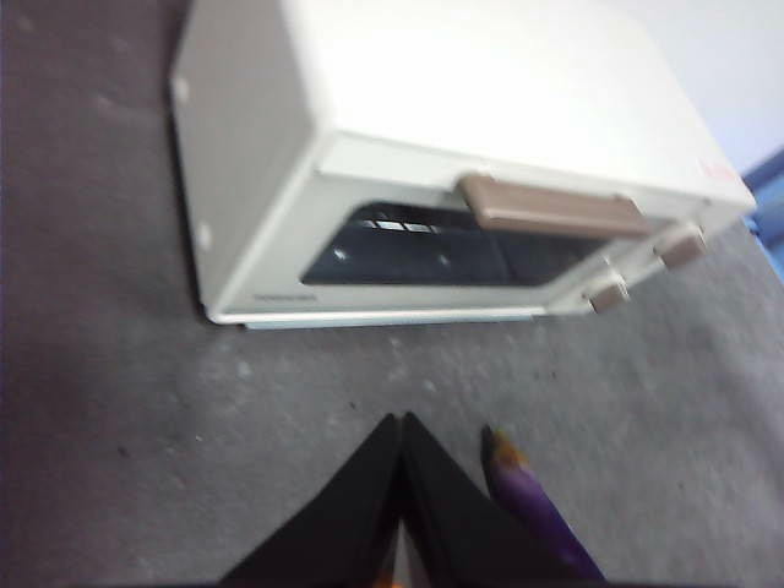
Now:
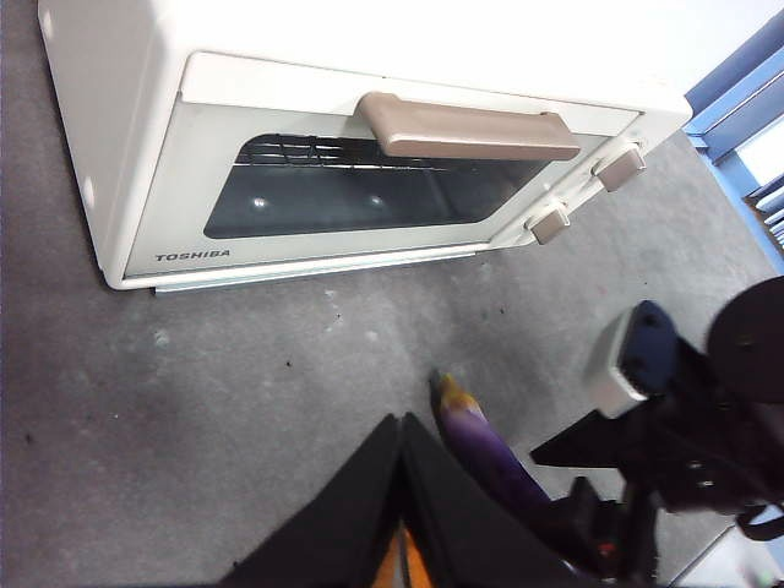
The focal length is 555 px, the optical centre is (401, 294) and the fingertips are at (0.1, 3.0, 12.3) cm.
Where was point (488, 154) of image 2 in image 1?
[564, 230]
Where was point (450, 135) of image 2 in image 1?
[535, 212]
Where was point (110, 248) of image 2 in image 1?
[218, 286]
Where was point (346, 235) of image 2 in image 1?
[414, 290]
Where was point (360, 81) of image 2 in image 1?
[464, 163]
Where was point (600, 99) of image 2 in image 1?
[670, 187]
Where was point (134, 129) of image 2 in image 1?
[267, 190]
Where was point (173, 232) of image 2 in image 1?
[274, 276]
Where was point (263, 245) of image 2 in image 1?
[344, 293]
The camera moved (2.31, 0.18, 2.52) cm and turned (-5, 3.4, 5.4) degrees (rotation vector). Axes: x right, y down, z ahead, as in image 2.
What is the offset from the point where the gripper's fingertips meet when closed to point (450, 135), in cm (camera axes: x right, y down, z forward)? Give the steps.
In image 1: (535, 212)
Lens distortion: small
With the camera's turn undone = (535, 212) rotated by (5, -3.4, -5.4) degrees = (492, 152)
Parallax in x = 492 - 450 = 42 px
Pixels from centre = 492 - 401 = 91 px
Depth = (focal length × move right - pixels from centre × move ahead) / parallax = (555 × 2.31 - 91 × 2.52) / 42 = (1282.05 - 229.32) / 42 = 1052.73 / 42 = 25.1 cm
Right of the camera = (x - centre x) × depth / focal length = (450 - 401) × 25.1 / 555 = 2.2 cm
Down from the camera = (y - centre y) × depth / focal length = (135 - 294) × 25.1 / 555 = -7.2 cm
From the fingertips = (right, down, depth) - fingertips = (2.2, -7.2, 25.1) - (0.1, 3.0, 12.3) = (2.1, -10.2, 12.8) cm
Is that point where the fingertips would close? no
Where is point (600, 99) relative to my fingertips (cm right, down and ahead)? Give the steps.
In image 1: (670, 187)
Lens distortion: small
With the camera's turn undone = (670, 187) rotated by (5, -3.4, -5.4) degrees = (623, 116)
Parallax in x = 623 - 600 = 23 px
Pixels from centre = 623 - 401 = 222 px
Depth = (focal length × move right - pixels from centre × move ahead) / parallax = (555 × 2.31 - 222 × 2.52) / 23 = (1282.05 - 559.44) / 23 = 722.61 / 23 = 31.4 cm
Right of the camera = (x - centre x) × depth / focal length = (600 - 401) × 31.4 / 555 = 11.3 cm
Down from the camera = (y - centre y) × depth / focal length = (99 - 294) × 31.4 / 555 = -11.0 cm
From the fingertips = (right, down, depth) - fingertips = (11.3, -11.0, 31.4) - (0.1, 3.0, 12.3) = (11.2, -14.0, 19.1) cm
Is that point where the fingertips would close? no
